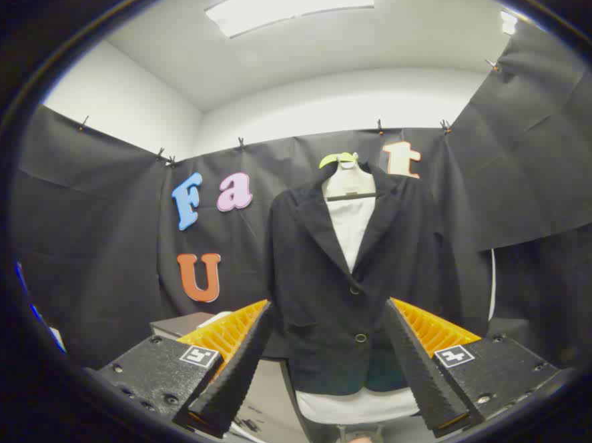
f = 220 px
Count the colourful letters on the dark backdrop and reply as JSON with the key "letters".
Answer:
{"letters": 4}
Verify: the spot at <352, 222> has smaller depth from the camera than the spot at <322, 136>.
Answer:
Yes.
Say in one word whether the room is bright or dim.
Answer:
Bright
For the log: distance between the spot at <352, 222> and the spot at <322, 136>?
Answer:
They're about 78.9 cm apart.
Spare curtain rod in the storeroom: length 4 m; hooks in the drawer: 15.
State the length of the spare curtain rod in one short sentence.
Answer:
The spare curtain rod is 4 m long.
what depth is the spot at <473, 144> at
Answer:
It's 65.1 cm away.
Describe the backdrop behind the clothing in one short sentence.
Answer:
The backdrop is dark sheeting hung in front of white walls.
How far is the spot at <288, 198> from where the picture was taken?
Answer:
It's about 53.4 cm away.
